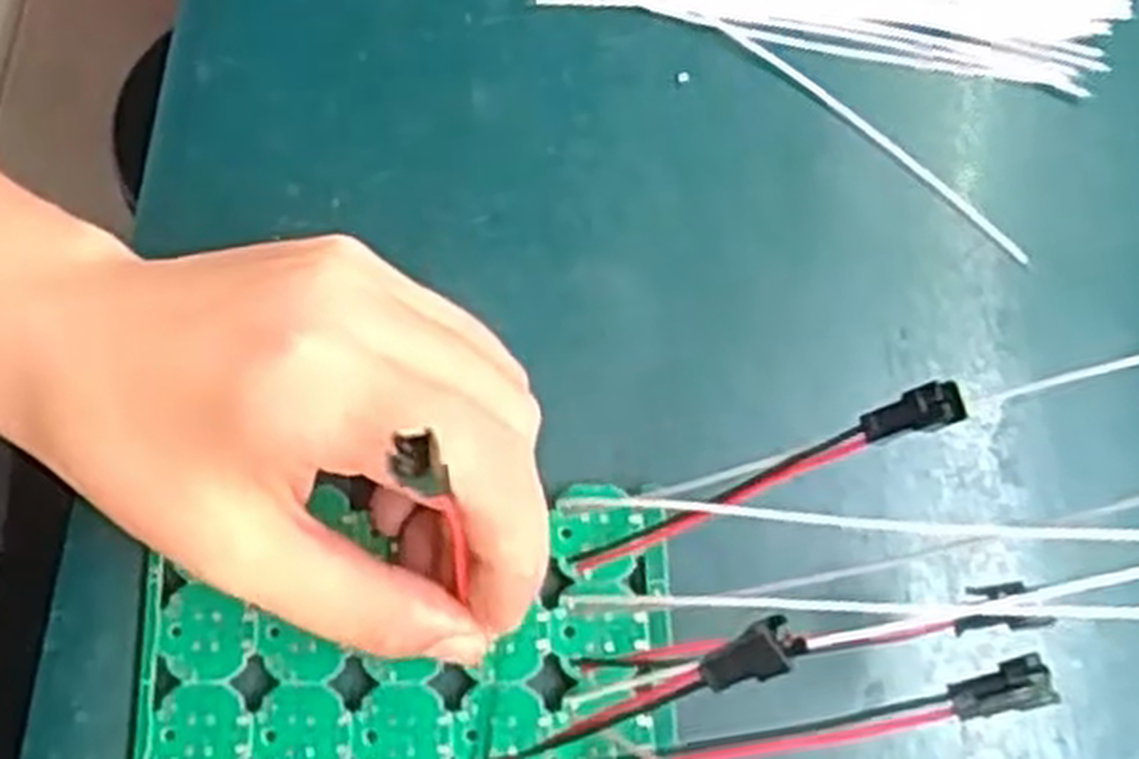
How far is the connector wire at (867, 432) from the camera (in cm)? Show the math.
Edge pixels: (569, 561), (963, 397)
Physical size ≈ 8.8 cm
Size in the image = sqrt((963 - 569)^2 + (561 - 397)^2) = 427 px
Focal length ≈ 1240 px
Depth = focal length * physical size / size in the image = 1240 * 8.8 / 427 = 25.6 cm
